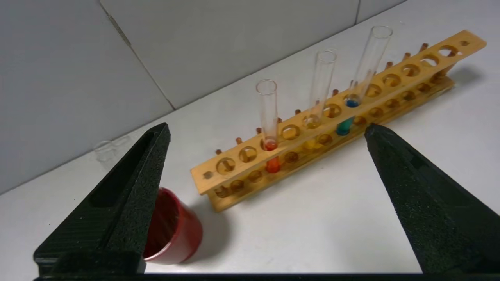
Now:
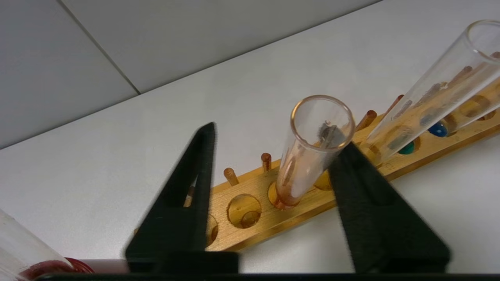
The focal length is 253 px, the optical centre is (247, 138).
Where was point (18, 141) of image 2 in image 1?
[96, 148]
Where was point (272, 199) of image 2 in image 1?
[262, 147]
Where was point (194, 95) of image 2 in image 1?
[212, 107]
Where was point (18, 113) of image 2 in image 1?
[101, 126]
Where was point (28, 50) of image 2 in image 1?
[116, 85]
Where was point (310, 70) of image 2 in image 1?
[289, 83]
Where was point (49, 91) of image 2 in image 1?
[122, 110]
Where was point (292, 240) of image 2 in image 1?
[282, 187]
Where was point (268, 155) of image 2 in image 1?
[260, 128]
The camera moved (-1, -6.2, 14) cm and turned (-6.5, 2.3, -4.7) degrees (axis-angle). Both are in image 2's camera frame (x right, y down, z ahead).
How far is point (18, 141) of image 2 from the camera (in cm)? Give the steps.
Same point in image 1: (96, 148)
Lens distortion: small
Without the rotation = (96, 148) rotated by (6.5, -2.3, 4.7) degrees = (82, 106)
Parallax in x = 82 - 18 = 64 px
Pixels from centre = 82 - 247 = -165 px
Depth = (focal length * move right - pixels from centre * move ahead) / parallax = (253 * (-1) - (-165) * 14) / 64 = (-253 - (-2310)) / 64 = 2057 / 64 = 32.1 cm
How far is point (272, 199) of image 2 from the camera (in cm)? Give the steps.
Same point in image 1: (262, 147)
Lens distortion: small
Without the rotation = (262, 147) rotated by (6.5, -2.3, 4.7) degrees = (252, 119)
Parallax in y = 119 - 199 = -80 px
Pixels from centre = 119 - 138 = -19 px
Depth = (focal length * move down - pixels from centre * move ahead) / parallax = (253 * (-6.2) - (-19) * 14) / (-80) = (-1568.6 - (-266)) / (-80) = -1302.6 / (-80) = 16.3 cm
